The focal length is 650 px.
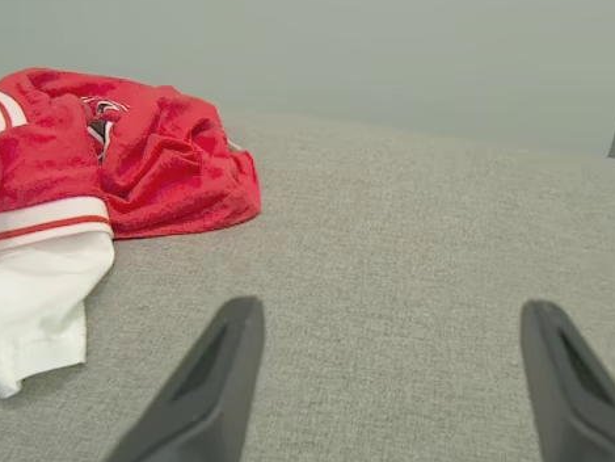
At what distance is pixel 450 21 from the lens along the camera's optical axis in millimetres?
762

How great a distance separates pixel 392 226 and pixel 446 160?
12.0 centimetres

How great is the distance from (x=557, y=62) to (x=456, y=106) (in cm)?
13.0

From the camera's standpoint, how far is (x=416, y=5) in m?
0.764

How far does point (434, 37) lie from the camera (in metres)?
0.774

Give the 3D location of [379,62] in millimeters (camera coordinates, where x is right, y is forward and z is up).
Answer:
(92, 804, 209)

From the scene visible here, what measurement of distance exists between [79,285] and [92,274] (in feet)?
0.033

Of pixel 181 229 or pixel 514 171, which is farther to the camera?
pixel 514 171

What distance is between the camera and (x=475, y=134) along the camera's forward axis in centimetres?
81.3

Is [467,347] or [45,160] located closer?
[467,347]

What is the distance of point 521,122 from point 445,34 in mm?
144

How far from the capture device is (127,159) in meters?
0.366

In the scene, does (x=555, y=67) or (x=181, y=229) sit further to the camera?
(x=555, y=67)

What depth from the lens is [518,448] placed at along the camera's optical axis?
8.94 inches

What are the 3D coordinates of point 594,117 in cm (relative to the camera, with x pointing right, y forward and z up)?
(35.5, 76.8, 14.1)

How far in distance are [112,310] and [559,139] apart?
2.160 feet

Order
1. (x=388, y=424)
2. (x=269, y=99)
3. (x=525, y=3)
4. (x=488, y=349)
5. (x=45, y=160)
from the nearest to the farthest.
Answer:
(x=388, y=424) < (x=488, y=349) < (x=45, y=160) < (x=525, y=3) < (x=269, y=99)

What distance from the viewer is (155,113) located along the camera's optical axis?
1.302 ft

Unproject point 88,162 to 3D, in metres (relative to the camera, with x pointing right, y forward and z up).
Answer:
(-0.111, 0.343, 0.035)

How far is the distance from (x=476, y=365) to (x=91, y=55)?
779 mm

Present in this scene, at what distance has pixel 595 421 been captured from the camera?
0.073 metres

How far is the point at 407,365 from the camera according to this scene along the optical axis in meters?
0.263

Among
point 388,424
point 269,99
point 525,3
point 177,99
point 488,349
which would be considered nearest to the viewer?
point 388,424
